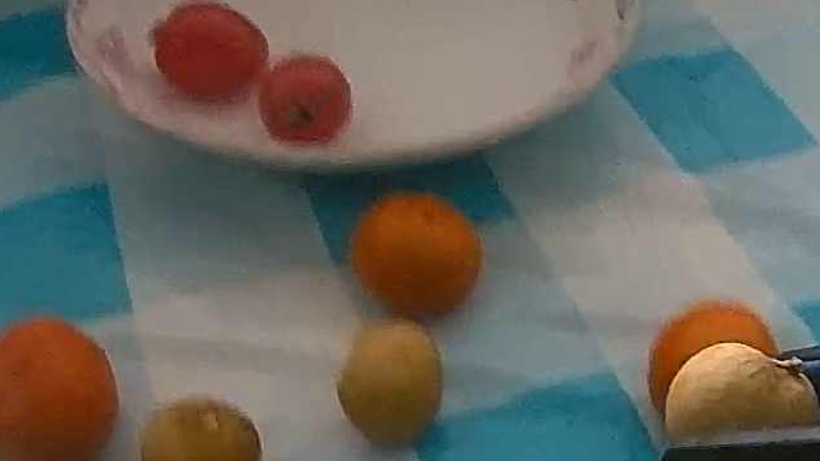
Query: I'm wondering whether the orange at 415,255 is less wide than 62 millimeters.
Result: Yes.
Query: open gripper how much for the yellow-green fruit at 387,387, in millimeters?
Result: Just about 23 millimeters.
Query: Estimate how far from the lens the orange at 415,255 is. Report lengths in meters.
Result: The orange at 415,255 sits about 0.228 meters away.
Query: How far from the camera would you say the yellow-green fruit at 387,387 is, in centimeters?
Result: It's about 20.9 centimeters away.
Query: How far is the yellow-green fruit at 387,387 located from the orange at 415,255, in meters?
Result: Looks like 0.037 meters.
